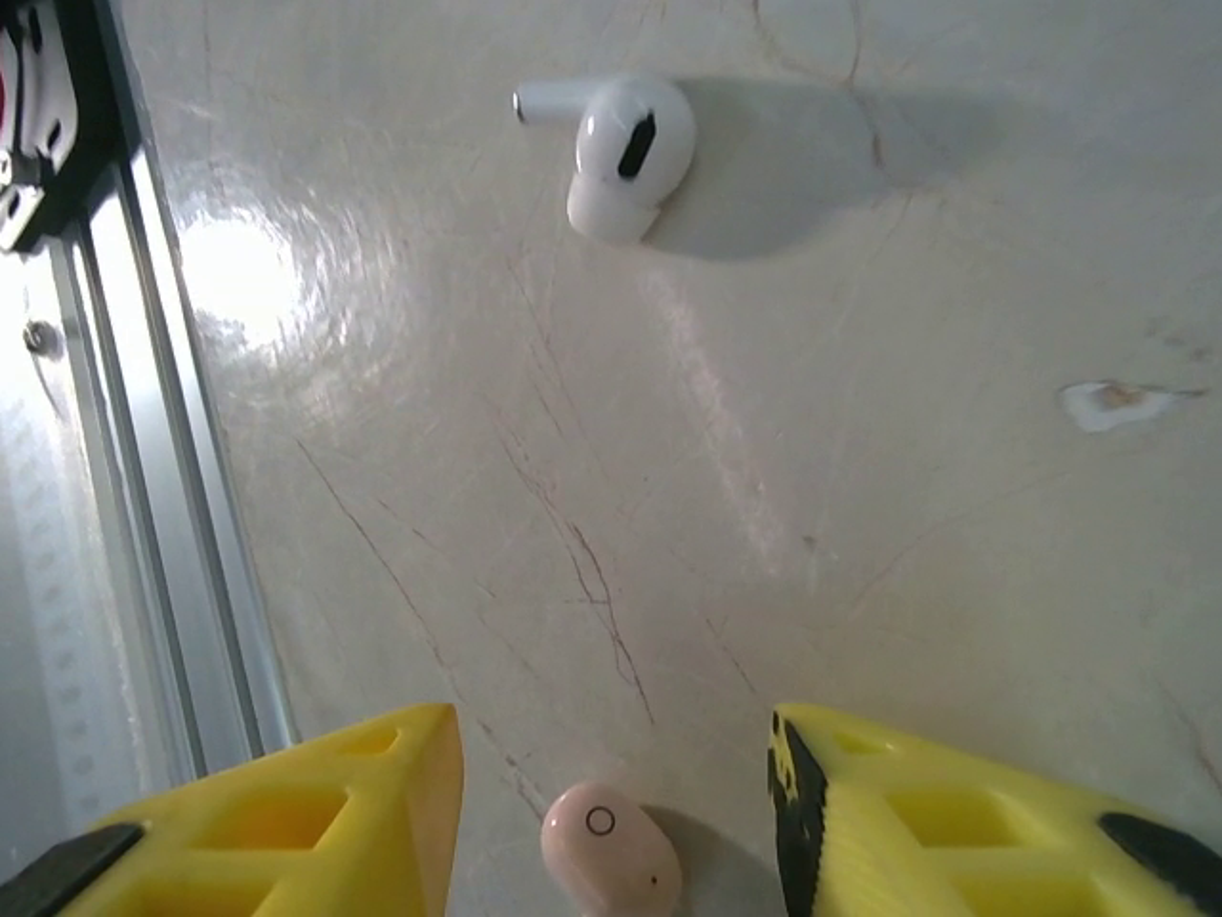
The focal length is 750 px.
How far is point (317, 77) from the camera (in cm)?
15.4
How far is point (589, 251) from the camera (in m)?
0.115
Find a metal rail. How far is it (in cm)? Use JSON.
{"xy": [136, 480], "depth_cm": 20.8}
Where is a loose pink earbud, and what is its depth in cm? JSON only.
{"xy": [611, 849], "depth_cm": 10.7}
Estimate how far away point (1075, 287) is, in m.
0.078
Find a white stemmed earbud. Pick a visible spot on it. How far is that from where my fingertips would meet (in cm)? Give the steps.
Where the fingertips would meet: pixel (614, 744), depth ≈ 9.3 cm
White stemmed earbud: pixel (613, 146), depth ≈ 9.5 cm
Forward = object depth - fingertip depth = 9.5 - 9.3 = 0.2 cm
Right of the fingertips ≈ 0.0 cm
Down from the fingertips ≈ -7.5 cm
Distance = √(forward² + right² + down²) = √(0.2² + 0.0² + (-7.5)²) = 7.5 cm
